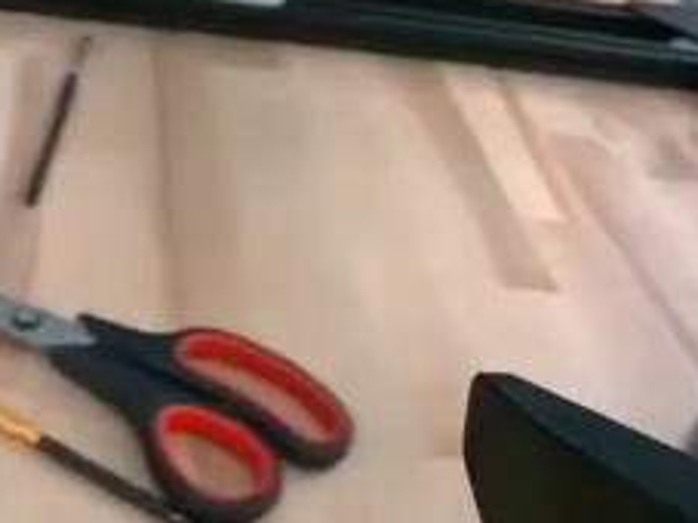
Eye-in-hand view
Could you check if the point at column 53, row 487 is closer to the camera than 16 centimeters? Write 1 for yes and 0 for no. 0
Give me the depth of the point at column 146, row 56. 52.4 centimeters
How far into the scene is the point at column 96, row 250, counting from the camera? 38.8 centimeters
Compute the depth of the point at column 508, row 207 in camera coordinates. 49.5 centimeters
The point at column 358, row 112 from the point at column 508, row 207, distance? 9.3 centimeters
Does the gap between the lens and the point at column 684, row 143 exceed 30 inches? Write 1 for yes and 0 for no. 0
